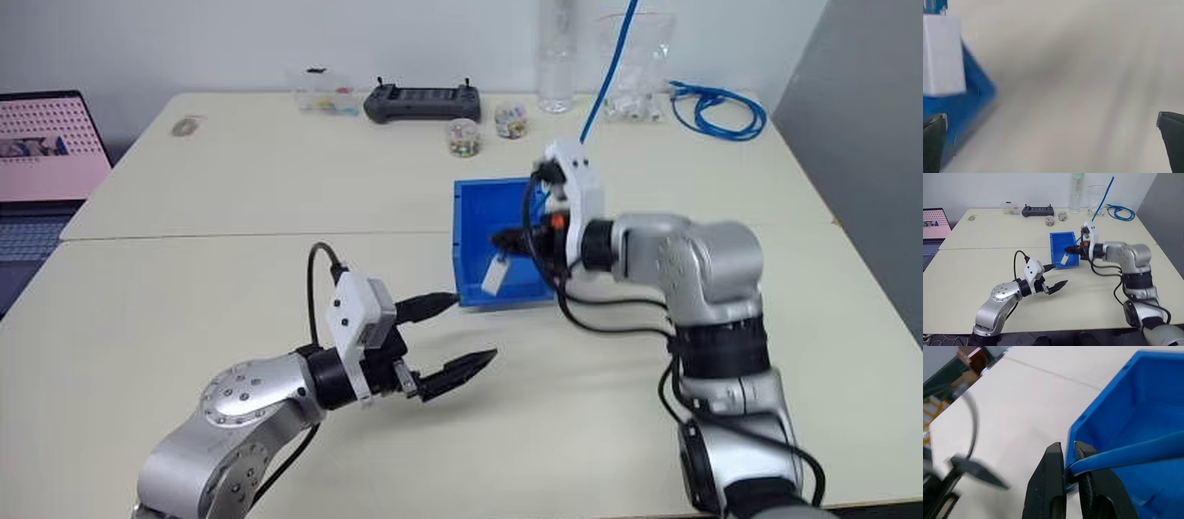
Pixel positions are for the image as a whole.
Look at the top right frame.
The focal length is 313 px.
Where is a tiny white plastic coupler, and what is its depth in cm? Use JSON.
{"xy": [936, 56], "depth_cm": 13.9}
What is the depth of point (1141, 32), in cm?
38.4
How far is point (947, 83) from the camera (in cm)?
14.4
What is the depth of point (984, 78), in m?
0.240
